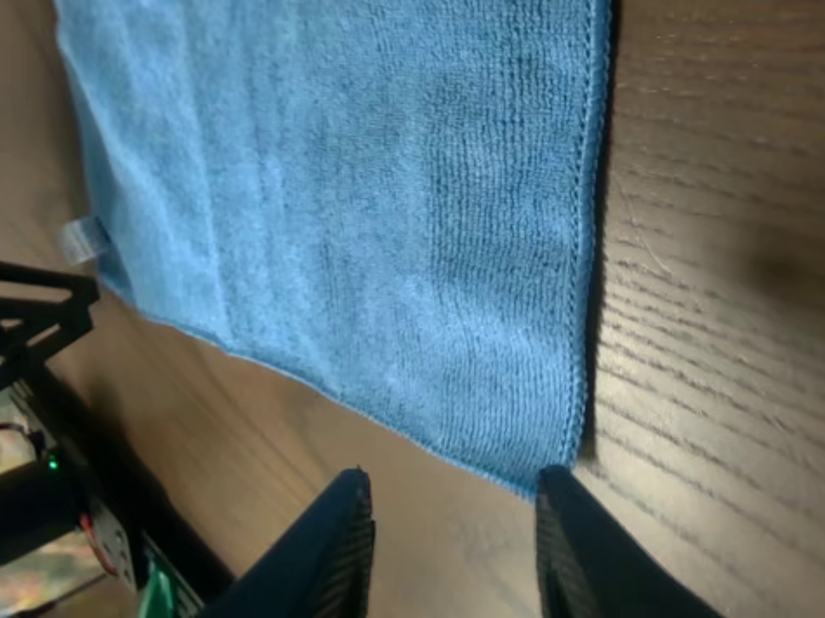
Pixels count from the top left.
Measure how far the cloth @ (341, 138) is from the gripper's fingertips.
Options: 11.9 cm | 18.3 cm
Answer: 11.9 cm
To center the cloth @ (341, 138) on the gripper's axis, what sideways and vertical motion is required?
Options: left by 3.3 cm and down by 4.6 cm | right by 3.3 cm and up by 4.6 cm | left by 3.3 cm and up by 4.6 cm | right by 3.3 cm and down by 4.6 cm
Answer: left by 3.3 cm and up by 4.6 cm
